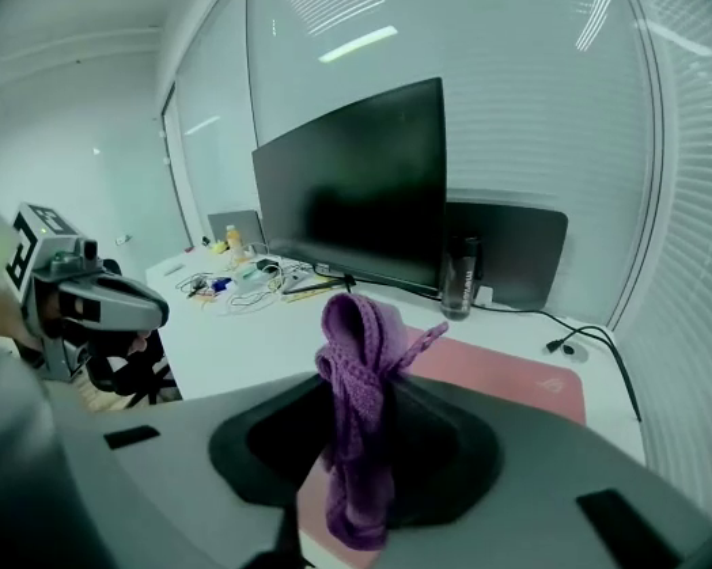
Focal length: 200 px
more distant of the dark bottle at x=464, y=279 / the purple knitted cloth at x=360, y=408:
the dark bottle
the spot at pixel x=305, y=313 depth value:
0.555 meters
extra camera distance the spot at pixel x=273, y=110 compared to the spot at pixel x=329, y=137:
0.249 meters
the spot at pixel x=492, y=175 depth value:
0.381 meters
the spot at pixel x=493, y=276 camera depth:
0.432 meters
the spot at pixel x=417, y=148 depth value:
0.279 meters
